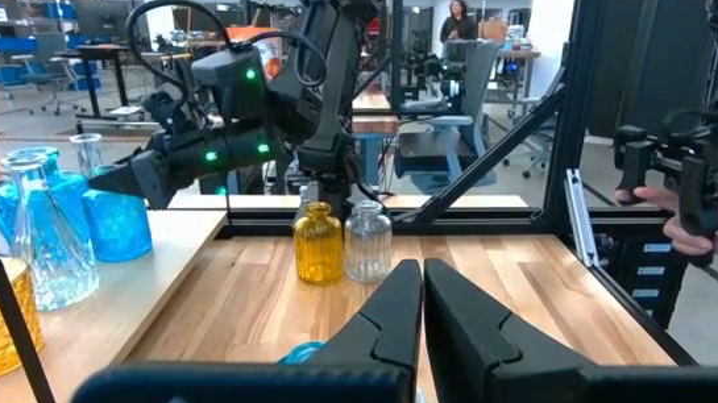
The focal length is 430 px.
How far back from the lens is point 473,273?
Close to 22.6 inches.
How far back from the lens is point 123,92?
Close to 203.0 inches.
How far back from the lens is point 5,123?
Close to 180.6 inches.
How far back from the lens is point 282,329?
Close to 18.5 inches.
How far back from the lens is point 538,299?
Close to 20.2 inches.
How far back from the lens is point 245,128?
Close to 18.8 inches.
